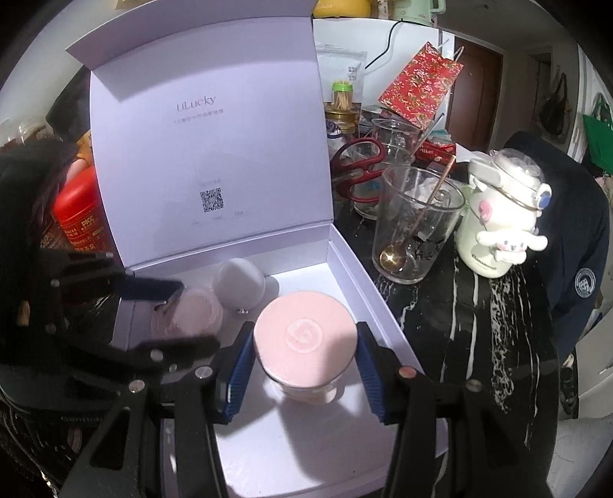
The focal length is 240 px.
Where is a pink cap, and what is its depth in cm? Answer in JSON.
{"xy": [304, 333], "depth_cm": 10.5}
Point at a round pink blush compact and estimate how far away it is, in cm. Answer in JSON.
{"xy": [191, 312], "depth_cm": 14.9}
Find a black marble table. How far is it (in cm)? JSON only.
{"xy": [478, 306], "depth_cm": 22.4}
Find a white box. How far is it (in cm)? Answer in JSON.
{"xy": [367, 283], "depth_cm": 18.8}
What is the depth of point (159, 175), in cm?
16.7
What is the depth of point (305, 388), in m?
0.090
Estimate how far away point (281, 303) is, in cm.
11.6
